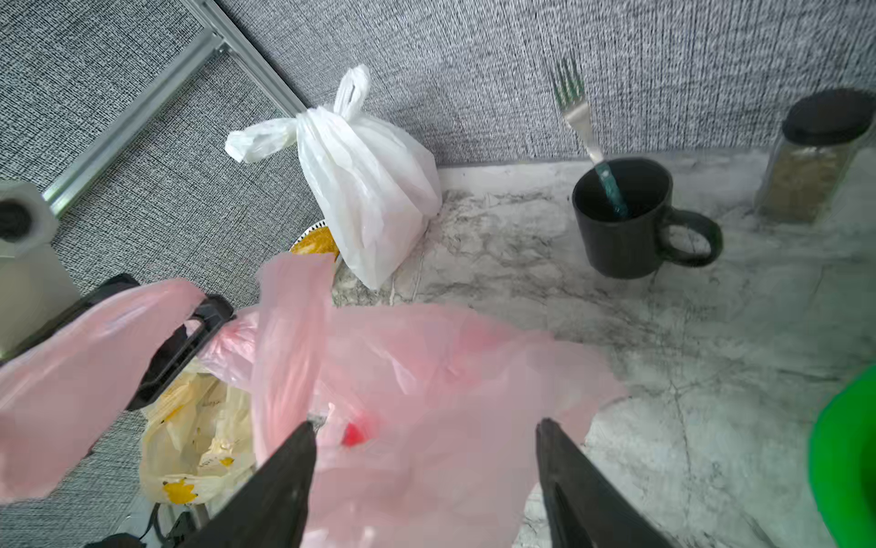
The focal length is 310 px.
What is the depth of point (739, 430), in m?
0.248
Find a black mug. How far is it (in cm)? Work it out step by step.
Location: (628, 246)
Opposite edges: (636, 157), (656, 270)
Apparent size = sqrt((656 - 636)^2 + (270 - 157)^2) = 115 px
Physical size ≈ 11.5 cm
Depth = focal length * physical size / apparent size = 310 * 11.5 / 115 = 31.0 cm
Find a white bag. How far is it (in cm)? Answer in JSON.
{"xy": [369, 170], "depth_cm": 47.4}
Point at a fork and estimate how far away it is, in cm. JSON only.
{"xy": [570, 96], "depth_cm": 30.8}
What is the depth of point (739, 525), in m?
0.224
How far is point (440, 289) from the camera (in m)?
0.494
